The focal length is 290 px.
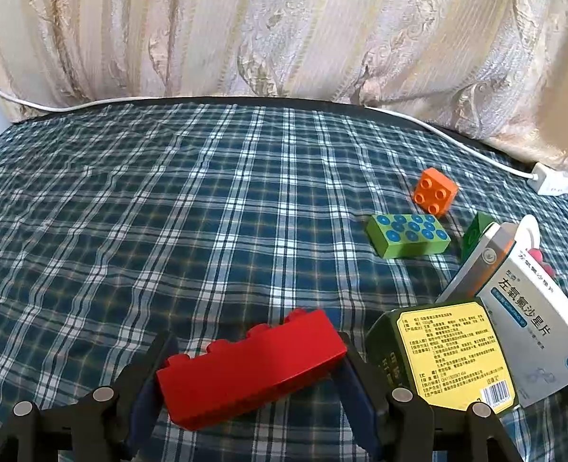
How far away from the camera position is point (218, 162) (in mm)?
258

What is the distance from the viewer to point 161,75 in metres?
0.38

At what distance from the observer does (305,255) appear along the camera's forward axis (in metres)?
0.18

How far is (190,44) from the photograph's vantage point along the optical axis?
0.34m

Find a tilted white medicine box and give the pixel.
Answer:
(536,318)

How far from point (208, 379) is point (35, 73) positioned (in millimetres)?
523

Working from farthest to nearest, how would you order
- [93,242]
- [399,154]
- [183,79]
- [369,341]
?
1. [183,79]
2. [399,154]
3. [93,242]
4. [369,341]

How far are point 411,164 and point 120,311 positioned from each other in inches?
12.29

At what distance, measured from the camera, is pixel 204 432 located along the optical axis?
0.332ft

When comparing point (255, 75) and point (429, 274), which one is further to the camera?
point (255, 75)

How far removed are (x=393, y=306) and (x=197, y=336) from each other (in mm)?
113

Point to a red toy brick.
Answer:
[246,375]

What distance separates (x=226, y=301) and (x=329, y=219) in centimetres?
10.1

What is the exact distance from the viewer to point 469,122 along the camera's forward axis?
1.212 ft

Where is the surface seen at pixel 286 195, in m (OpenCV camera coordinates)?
(0.002, -0.028, 0.231)

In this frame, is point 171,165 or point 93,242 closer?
point 93,242

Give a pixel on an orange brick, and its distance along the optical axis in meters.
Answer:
(435,190), 0.228 meters

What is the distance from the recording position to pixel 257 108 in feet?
1.23

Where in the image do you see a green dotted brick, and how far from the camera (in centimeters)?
[408, 234], 19.2 centimeters

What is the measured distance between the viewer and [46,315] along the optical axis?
126 millimetres

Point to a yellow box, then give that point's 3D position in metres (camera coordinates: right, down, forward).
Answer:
[450, 356], at (0.077, 0.053, 0.107)

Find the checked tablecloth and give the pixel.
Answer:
(108, 246)

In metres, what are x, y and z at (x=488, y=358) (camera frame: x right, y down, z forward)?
(0.102, 0.057, 0.106)
